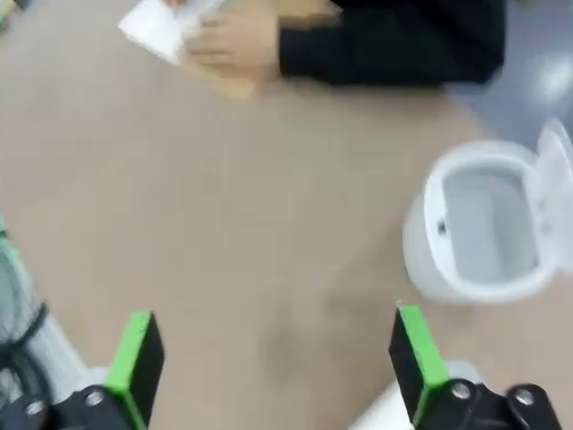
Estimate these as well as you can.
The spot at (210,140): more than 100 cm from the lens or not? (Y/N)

N

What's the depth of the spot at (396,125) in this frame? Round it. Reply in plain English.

Looks like 50 cm.

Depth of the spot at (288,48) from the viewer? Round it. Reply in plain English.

It's roughly 49 cm from the lens.

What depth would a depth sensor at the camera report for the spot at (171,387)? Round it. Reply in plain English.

Approximately 47 cm.

